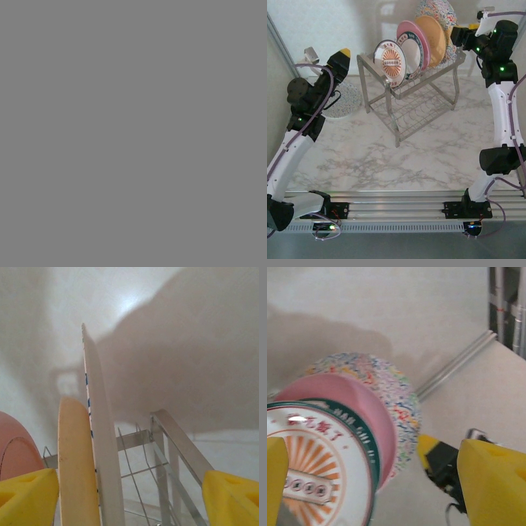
(1) Exercise: find the lateral displacement from the fingertips to the medallion plate @ (310, 471).
Solution: 6.6 centimetres left
(2) Find the distance between the medallion plate @ (310, 471) and the camera.
Solution: 26.5 centimetres
(3) How much should the hand move up or down, in its own frame, to line up with the medallion plate @ (310, 471)?
Solution: 14.8 centimetres down
